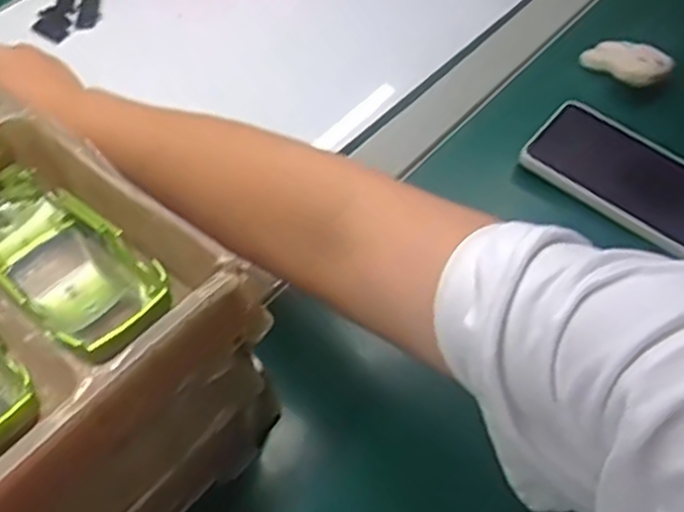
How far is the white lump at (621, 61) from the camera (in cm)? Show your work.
Endpoints: (587, 49), (663, 79)
True span ≈ 7.1 cm
Span in the image = √((663 − 587)² + (79 − 49)²) = 82 px
Focal length ≈ 740 px
Distance = focal length × true span ÷ span in the image = 740 × 7.1 ÷ 82 = 64.1 cm
